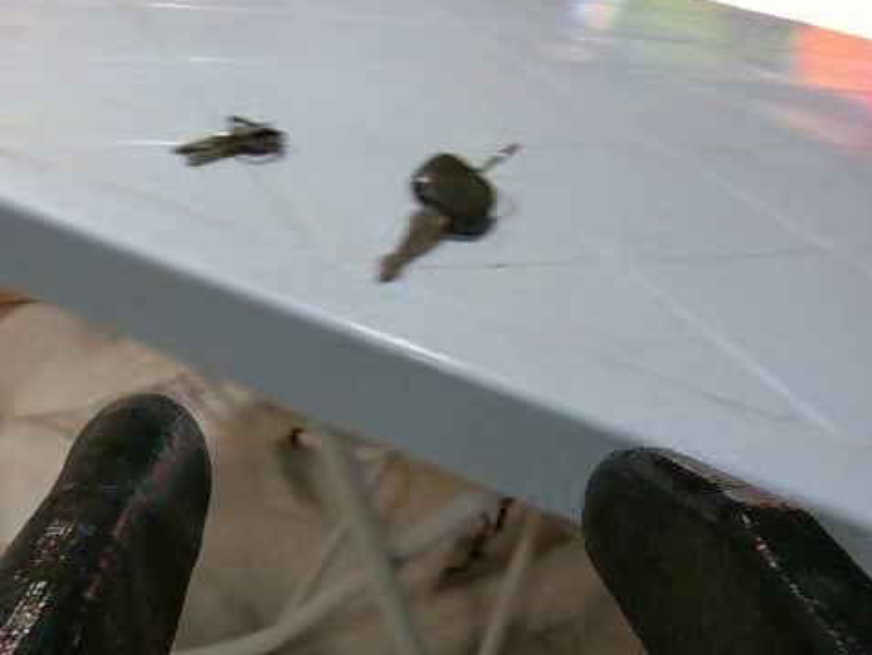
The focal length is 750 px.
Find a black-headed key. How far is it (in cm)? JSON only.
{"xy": [439, 204], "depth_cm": 28.5}
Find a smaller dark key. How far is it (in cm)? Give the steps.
Position in the image: (231, 143)
Opposite edges: (181, 144), (283, 136)
Apparent span = √((283 - 181)² + (144 - 136)²) = 102 px
True span ≈ 4.5 cm
Depth = focal length · true span / apparent span = 750 · 4.5 / 102 = 33.1 cm
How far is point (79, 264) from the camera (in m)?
0.264
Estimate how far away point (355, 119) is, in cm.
36.4
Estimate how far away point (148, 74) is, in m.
0.384
